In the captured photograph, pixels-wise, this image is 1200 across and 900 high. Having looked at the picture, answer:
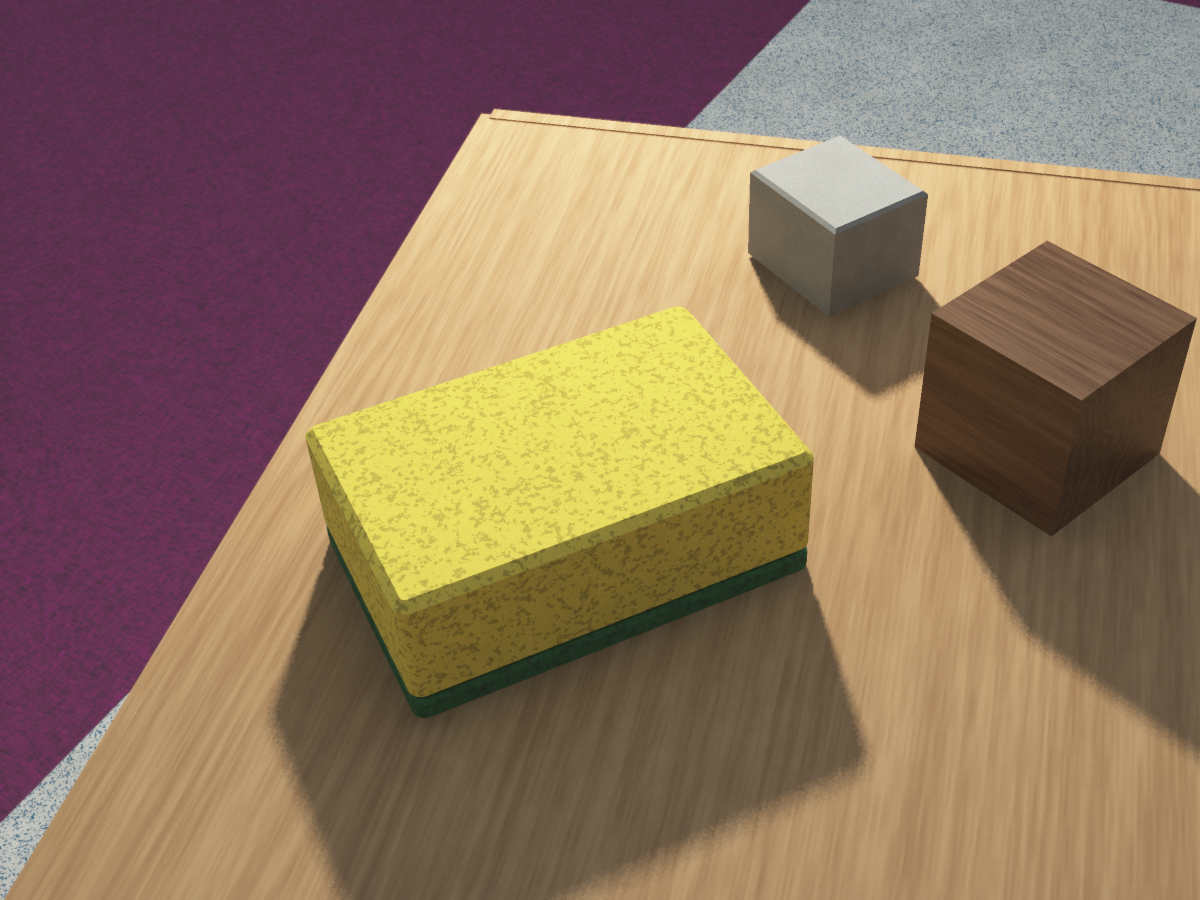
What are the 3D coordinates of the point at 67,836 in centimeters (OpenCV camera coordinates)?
(-10.6, 7.7, 30.6)

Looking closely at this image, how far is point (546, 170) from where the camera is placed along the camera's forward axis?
47.8cm

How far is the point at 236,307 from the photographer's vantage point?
2.472 metres

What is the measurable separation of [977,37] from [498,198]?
4.015 feet

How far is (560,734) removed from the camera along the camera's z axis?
319 mm

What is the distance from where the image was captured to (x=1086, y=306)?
35.0 centimetres

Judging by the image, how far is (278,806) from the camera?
1.015 feet

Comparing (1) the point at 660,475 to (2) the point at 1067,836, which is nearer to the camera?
(2) the point at 1067,836

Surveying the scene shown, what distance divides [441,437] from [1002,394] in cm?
12.5

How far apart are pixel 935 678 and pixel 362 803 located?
0.122 meters

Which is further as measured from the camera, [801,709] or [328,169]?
[328,169]

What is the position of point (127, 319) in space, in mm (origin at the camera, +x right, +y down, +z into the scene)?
(-754, -208, 2461)

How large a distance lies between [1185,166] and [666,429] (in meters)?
1.188

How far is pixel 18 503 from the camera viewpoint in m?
2.158

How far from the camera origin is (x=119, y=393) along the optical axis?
2.326 m

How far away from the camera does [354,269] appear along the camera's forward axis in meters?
2.535

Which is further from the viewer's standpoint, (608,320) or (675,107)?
(675,107)
